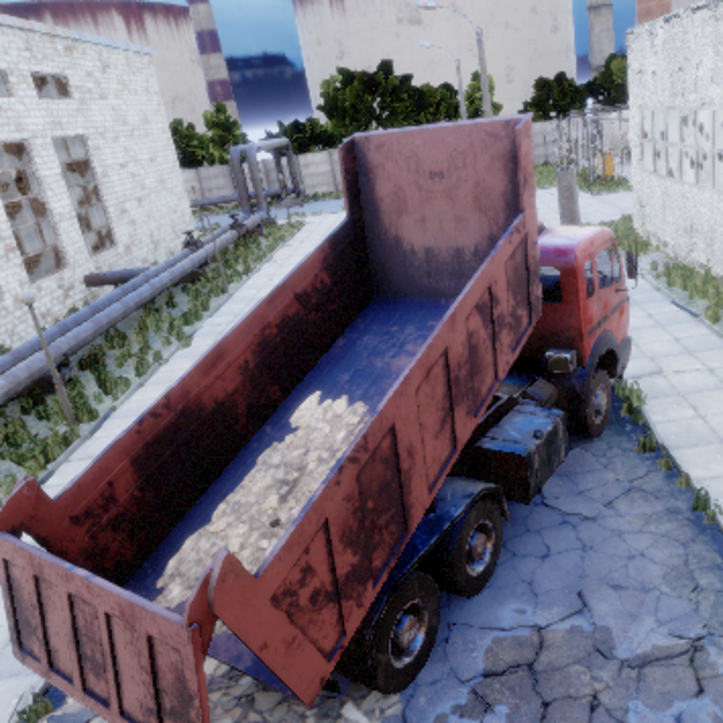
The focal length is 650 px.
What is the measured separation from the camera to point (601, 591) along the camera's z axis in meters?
7.95

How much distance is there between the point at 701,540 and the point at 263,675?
19.6 ft

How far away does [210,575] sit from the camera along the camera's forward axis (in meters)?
5.14

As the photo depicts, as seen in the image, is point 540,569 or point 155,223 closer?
point 540,569

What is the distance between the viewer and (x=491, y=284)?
7688 mm

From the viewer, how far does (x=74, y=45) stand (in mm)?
31504

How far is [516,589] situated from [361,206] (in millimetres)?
6080

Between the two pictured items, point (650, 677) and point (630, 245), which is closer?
point (650, 677)

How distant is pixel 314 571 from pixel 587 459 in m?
6.66

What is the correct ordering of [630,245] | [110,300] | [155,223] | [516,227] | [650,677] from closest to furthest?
[650,677]
[516,227]
[630,245]
[110,300]
[155,223]

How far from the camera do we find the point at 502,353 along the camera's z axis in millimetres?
8040

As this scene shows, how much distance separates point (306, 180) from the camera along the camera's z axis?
58415mm

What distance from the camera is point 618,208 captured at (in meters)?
31.7

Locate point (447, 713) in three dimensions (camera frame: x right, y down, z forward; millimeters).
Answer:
(967, 3726, 7079)

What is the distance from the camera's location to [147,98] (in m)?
38.6

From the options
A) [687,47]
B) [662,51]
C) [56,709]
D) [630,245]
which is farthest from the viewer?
[630,245]

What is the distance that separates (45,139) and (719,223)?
25.9 metres

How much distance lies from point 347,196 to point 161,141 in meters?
33.3

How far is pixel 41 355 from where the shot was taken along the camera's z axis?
19.0 m

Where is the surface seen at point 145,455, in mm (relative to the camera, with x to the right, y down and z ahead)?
(-2370, 1038, 8053)

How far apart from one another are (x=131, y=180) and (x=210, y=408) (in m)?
30.1

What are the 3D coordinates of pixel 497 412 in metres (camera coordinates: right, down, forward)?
(2.14, 0.76, 9.83)

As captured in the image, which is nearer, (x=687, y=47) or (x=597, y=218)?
(x=687, y=47)
